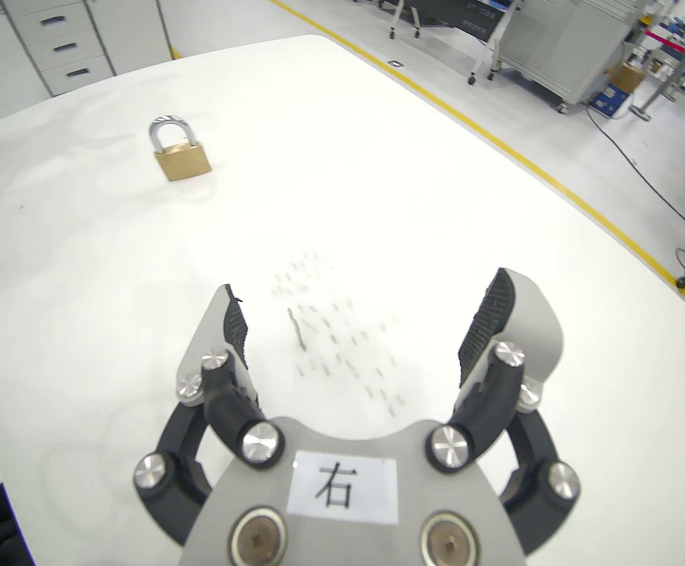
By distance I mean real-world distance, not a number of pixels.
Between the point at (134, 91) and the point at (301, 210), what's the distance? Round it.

34 centimetres

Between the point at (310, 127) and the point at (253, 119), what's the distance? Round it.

8 centimetres

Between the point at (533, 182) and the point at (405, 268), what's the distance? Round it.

25 centimetres

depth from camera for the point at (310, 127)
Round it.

33 centimetres

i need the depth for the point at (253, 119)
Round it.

33 centimetres

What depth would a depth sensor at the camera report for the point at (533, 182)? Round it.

34 centimetres

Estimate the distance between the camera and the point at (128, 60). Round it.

131 centimetres

